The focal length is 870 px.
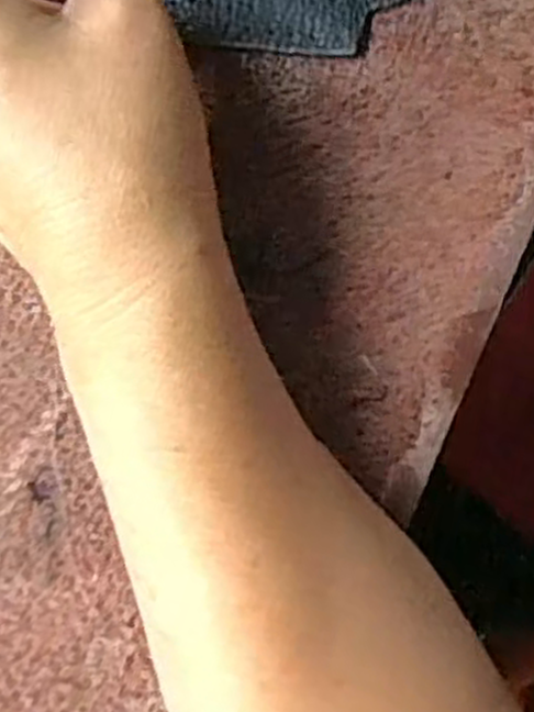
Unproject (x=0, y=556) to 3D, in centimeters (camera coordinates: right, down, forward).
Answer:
(-7.3, 5.3, 27.5)

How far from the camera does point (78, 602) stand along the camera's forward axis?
0.886ft

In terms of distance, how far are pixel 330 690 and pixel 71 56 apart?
0.153m

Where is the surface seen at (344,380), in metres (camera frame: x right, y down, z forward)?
(0.023, 0.006, 0.257)

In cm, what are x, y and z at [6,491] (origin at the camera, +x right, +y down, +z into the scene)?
(-7.3, 3.6, 27.6)

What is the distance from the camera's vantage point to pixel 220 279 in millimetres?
215

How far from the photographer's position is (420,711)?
0.211 metres

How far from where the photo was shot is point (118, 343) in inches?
8.20

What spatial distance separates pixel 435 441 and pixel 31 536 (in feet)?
0.386

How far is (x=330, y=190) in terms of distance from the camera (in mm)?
259

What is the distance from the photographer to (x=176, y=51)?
0.213 metres

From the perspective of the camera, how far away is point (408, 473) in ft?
0.825

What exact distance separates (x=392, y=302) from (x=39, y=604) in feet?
0.424

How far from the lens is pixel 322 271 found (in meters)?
0.258

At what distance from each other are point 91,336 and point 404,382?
91mm

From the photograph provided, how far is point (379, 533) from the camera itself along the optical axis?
0.231 m

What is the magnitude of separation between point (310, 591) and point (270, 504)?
21 millimetres
